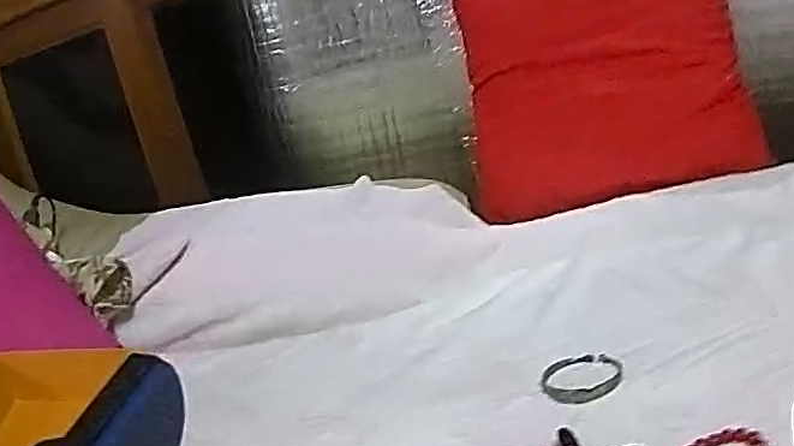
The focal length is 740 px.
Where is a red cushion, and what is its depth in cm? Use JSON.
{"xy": [607, 82], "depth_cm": 102.0}
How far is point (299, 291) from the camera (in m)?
0.798
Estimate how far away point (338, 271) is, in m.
0.809
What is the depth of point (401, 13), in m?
1.205
